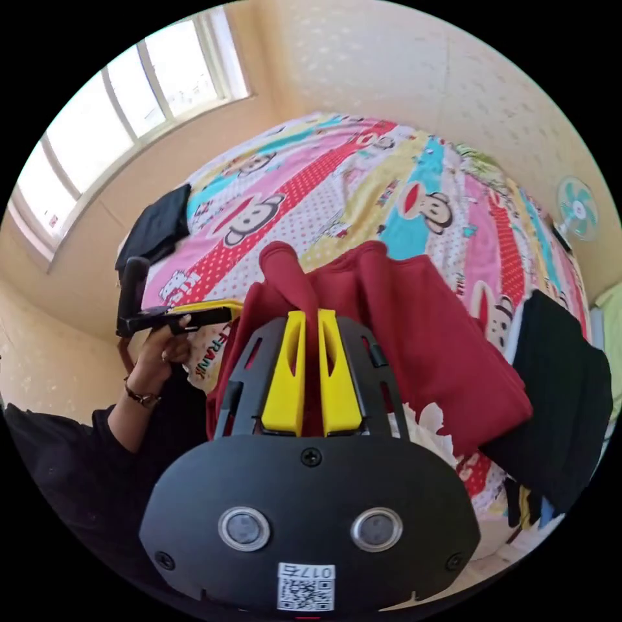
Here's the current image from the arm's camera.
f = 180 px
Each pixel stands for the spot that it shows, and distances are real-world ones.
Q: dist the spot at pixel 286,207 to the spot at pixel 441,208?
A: approximately 46.6 centimeters
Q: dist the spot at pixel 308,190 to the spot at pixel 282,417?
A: approximately 57.3 centimeters
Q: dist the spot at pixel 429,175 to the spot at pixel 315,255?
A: approximately 60.7 centimeters
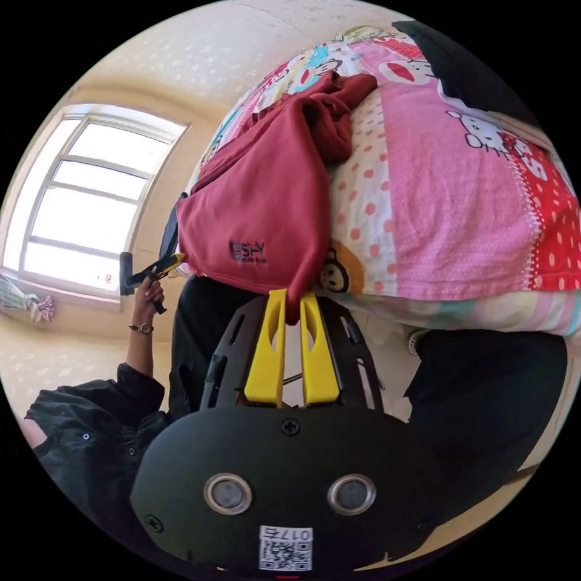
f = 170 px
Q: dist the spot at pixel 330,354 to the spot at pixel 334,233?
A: approximately 10.7 centimeters
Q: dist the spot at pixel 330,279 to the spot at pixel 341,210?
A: approximately 6.3 centimeters
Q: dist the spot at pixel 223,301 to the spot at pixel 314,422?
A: approximately 46.8 centimeters
